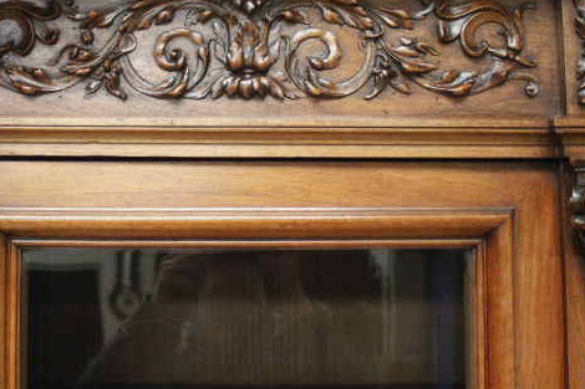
Give me the range from the camera to the glass pane. Give it in mm. Roughly is fine. Answer in JSON.

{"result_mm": 704}

